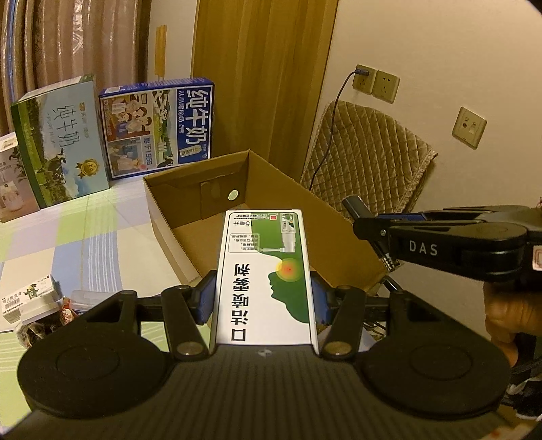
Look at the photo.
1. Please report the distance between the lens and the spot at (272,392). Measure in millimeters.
I'd estimate 46 mm.
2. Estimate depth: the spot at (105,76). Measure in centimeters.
The spot at (105,76) sits about 103.0 cm away.
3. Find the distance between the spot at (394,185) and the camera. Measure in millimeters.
Estimated at 661 mm.
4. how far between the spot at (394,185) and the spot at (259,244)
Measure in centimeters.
Just about 63.7 cm.
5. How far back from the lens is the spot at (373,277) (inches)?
12.9 in from the camera.
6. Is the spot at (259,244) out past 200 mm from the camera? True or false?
false
